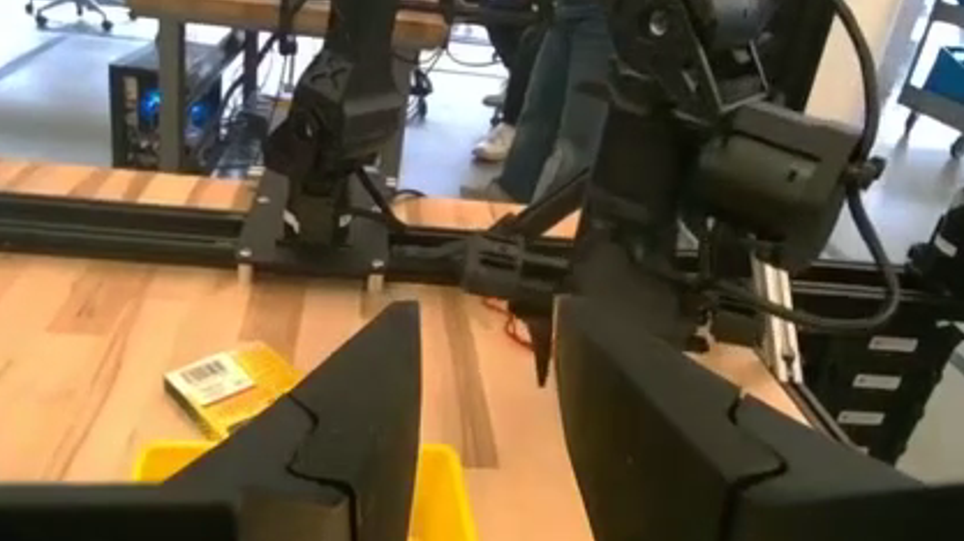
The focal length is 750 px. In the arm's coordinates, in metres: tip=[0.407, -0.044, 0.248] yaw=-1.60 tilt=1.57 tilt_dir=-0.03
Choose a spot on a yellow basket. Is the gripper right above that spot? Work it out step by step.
Yellow basket: at (447, 505)
Spot straight below the gripper: below the picture
Gap right in the picture: about 0.021 m
Gap up in the picture: about 0.190 m
Picture right, in the arm's axes = (cos(yaw), sin(yaw)) = (cos(-1.60), sin(-1.60)) = (-0.029, -1.000)
Picture up, in the arm's axes = (-sin(yaw), cos(yaw)) = (1.000, -0.029)
Move = gap right * picture right + gap up * picture up = 0.021 * (-0.029, -1.000) + 0.190 * (1.000, -0.029) = (0.189, -0.027) m
New position = tip + move = (0.407, -0.044) + (0.189, -0.027) = (0.596, -0.071) m
Length of the move = sqrt(0.189^2 + (-0.027)^2) = 0.191 m
Lined up (within 0.02 m)? 0.191 >= 0.02, so no
